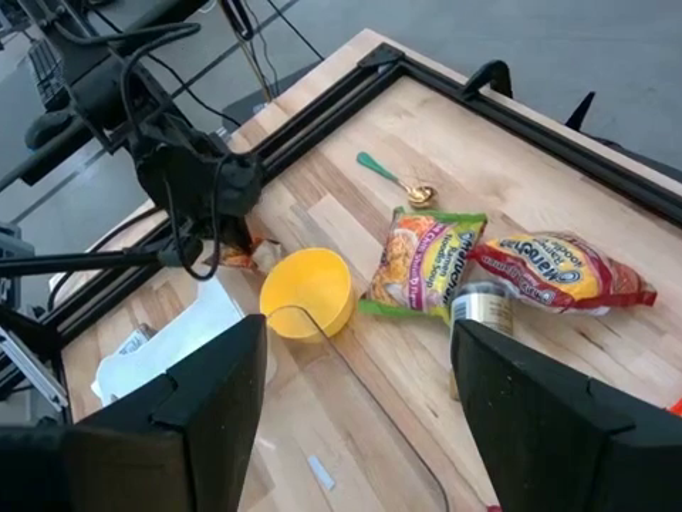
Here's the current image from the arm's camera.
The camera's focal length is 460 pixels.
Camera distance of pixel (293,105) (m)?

From the viewpoint of this photo, pixel (293,105) is 0.833 meters away.

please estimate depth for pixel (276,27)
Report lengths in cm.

Measured from the camera, pixel (276,27) is 279.6 centimeters away.

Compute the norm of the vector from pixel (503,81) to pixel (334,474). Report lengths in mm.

Going straight from pixel (503,81) to pixel (334,474) covers 567 millimeters.

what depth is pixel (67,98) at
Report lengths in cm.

From the lens, pixel (67,98) is about 106.7 centimeters away.

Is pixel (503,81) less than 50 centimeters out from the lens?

nope

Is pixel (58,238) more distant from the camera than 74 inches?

yep

